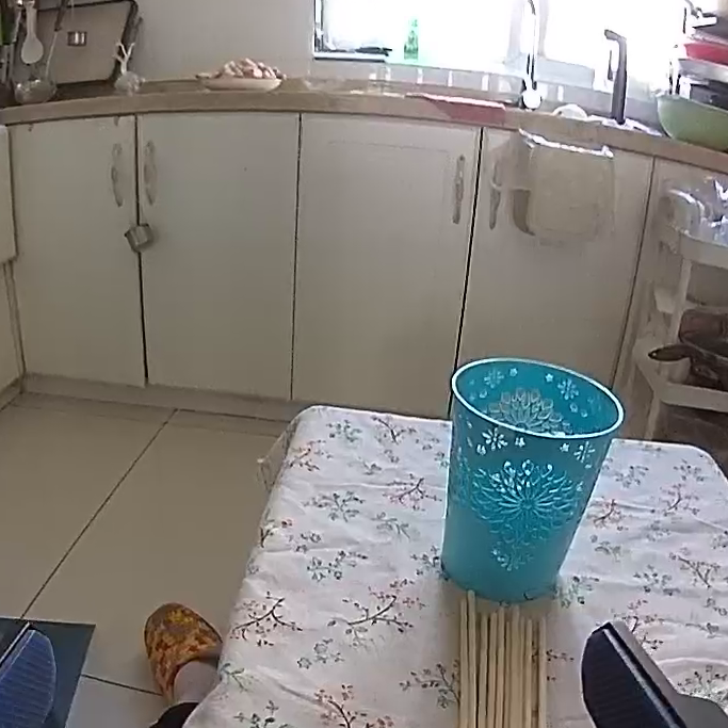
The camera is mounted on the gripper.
1. length the turquoise perforated plastic holder at pixel x=492, y=523 please
Give it in mm. Answer in a sentence.
The span of the turquoise perforated plastic holder at pixel x=492, y=523 along its longest direction is 192 mm.
2. I'd like the distance from the camera to the patterned slipper at pixel x=179, y=638. Give it in mm. Answer in a sentence.
The patterned slipper at pixel x=179, y=638 appears at a camera distance of 927 mm.
